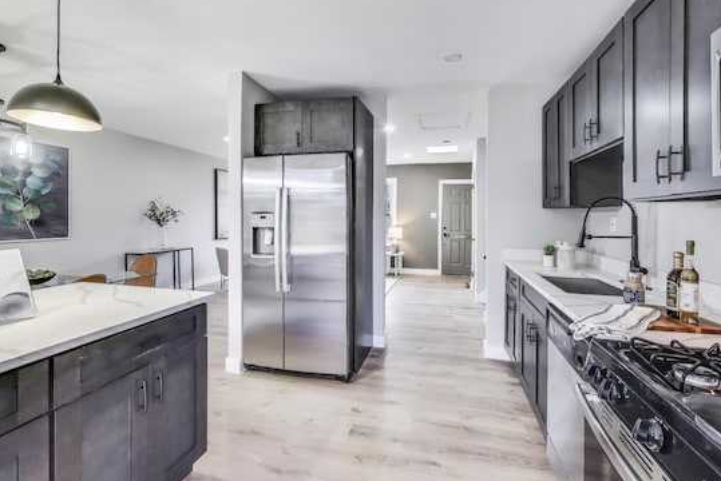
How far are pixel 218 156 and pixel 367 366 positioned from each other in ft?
19.0

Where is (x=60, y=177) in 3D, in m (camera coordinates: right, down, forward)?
(-3.75, -0.80, 4.41)

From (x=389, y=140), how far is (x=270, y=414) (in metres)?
4.41

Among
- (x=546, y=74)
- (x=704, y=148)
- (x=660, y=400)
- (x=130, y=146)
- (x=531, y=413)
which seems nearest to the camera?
(x=660, y=400)

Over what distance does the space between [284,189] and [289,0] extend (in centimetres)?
133

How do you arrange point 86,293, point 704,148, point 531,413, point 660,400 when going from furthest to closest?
point 531,413 > point 86,293 > point 704,148 > point 660,400

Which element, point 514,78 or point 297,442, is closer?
point 297,442

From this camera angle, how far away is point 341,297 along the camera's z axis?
2.89m

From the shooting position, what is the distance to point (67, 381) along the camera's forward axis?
1.17 meters

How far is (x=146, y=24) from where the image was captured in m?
2.28

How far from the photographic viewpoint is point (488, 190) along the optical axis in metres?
3.37

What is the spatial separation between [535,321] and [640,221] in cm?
99

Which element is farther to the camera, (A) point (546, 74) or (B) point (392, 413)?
(A) point (546, 74)

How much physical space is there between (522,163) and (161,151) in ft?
18.4

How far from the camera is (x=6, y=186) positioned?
388 cm

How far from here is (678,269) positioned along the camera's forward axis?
148 centimetres

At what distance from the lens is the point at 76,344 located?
3.91ft

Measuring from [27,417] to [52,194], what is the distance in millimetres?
4423

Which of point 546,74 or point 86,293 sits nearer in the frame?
point 86,293

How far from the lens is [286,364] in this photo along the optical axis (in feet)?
9.91

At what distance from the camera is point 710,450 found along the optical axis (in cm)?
66

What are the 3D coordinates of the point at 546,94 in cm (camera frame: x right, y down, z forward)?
(172, -135, 324)

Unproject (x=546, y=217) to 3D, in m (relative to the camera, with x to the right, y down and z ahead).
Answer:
(1.74, -0.22, 3.29)
